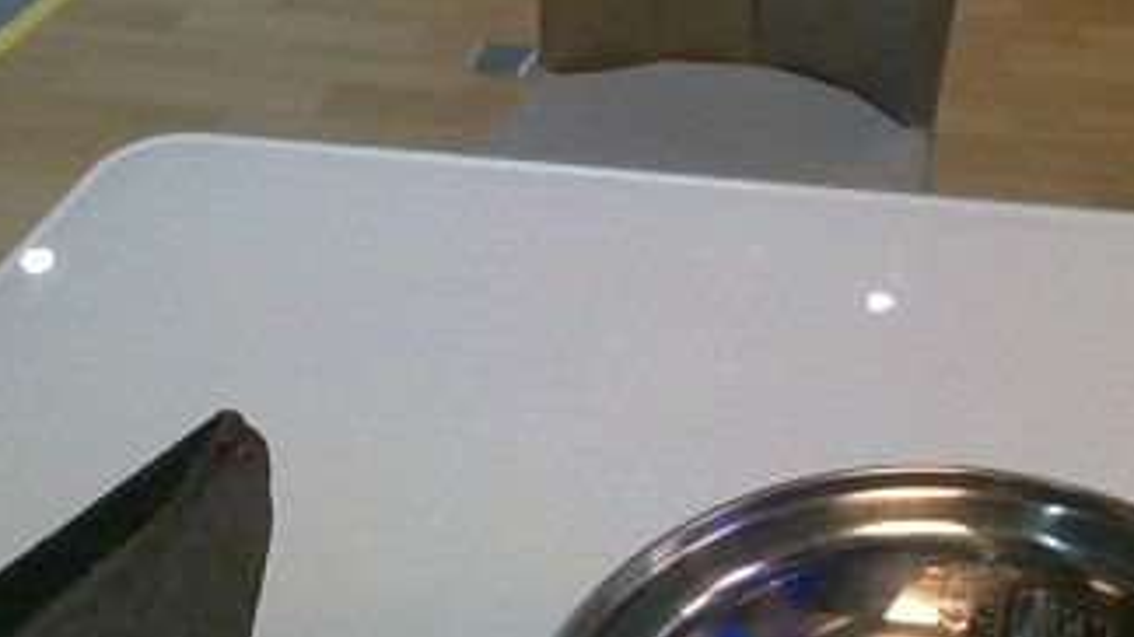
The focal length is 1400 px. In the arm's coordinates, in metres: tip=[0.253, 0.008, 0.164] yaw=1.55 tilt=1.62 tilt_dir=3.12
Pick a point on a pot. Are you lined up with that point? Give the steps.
Pot: at (995, 516)
Spot straight below the gripper: below the image
Error right in the image ≈ 0.081 m
Error up in the image ≈ 0.231 m
Image right, in the arm's axes = (cos(yaw), sin(yaw)) = (cos(1.55), sin(1.55)) = (0.021, 1.000)
Image up, in the arm's axes = (-sin(yaw), cos(yaw)) = (-1.000, 0.021)
Move = error right × image right + error up × image up = 0.081 × (0.021, 1.000) + 0.231 × (-1.000, 0.021) = (-0.229, 0.086) m
New position = tip + move = (0.253, 0.008) + (-0.229, 0.086) = (0.024, 0.094) m
Distance to move = √((-0.229)² + 0.086²) = 0.245 m
Lined up (within 0.02 m)? 0.245 ≥ 0.02, so no
